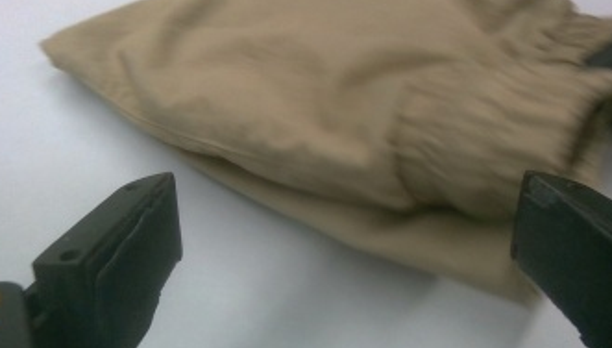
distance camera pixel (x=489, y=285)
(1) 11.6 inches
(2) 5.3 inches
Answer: (2) 5.3 inches
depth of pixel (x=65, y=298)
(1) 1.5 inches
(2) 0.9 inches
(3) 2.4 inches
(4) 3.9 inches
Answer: (3) 2.4 inches
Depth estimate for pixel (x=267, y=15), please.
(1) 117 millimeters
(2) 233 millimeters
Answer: (2) 233 millimeters
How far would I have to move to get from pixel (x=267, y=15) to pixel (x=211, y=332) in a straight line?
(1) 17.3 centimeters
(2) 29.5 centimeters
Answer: (1) 17.3 centimeters
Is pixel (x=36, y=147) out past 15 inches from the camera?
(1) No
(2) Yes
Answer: (1) No
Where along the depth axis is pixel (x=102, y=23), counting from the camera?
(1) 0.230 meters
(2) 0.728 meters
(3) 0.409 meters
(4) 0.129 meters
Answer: (1) 0.230 meters
